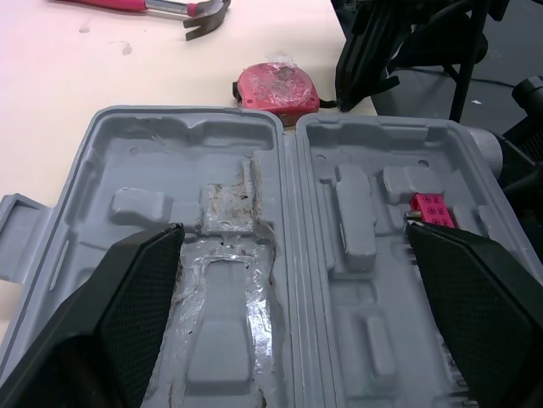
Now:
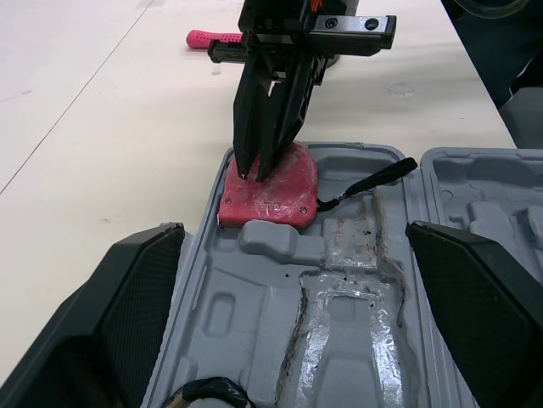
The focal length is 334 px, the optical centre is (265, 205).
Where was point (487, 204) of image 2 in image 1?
[351, 166]
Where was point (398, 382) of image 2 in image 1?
[269, 336]
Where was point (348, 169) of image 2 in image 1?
[227, 135]
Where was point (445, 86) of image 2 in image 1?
[323, 57]
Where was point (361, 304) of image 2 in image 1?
[237, 267]
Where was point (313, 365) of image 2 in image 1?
[187, 331]
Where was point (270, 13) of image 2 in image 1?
out of view
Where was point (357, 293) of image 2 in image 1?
[233, 257]
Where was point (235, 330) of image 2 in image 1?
hidden
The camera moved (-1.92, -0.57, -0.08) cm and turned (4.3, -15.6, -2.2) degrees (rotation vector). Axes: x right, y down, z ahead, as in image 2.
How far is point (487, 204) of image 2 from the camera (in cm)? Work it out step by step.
Match in image 1: (351, 166)
Lens distortion: too large to triangulate
Depth by eye ≈ 19.2 cm
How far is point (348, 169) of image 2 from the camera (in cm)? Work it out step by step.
Match in image 1: (227, 135)
Lens distortion: small
Without the rotation = (227, 135) rotated by (-4.3, 15.6, 2.2) degrees = (321, 161)
Shift in x = 321 − 348 = -27 px
Pixels from centre = 321 − 265 = 56 px
Depth = (focal length × move right − pixels from centre × move ahead) ÷ shift = (334 × (-1.92) − 56 × (-0.08)) ÷ (-27) = (-641.28 − (-4.48)) ÷ (-27) = -636.8 ÷ (-27) = 23.6 cm
